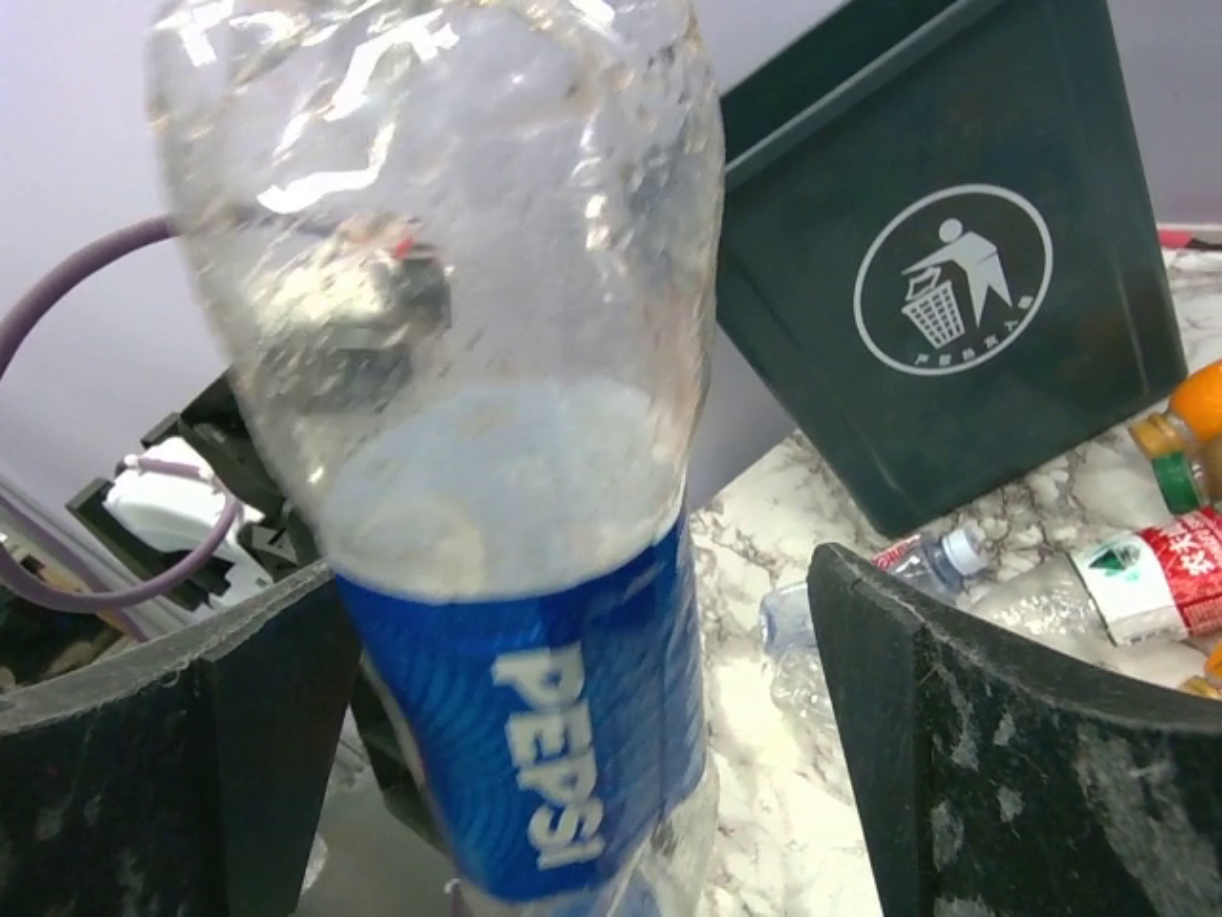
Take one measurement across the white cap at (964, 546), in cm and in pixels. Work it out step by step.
Real size ≈ 3.2 cm
Opposite edges: (956, 530), (977, 571)
Apparent size = √((977 − 956)² + (571 − 530)²) = 46 px
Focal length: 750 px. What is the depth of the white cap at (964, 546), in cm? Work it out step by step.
Depth = focal length × real size / apparent size = 750 × 3.2 / 46 = 52.2 cm
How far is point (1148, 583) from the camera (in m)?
0.41
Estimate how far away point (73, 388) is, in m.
0.72
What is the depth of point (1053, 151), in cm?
45.4
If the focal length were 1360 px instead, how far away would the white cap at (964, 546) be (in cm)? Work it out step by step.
Depth = focal length × real size / apparent size = 1360 × 3.2 / 46 = 94.6 cm
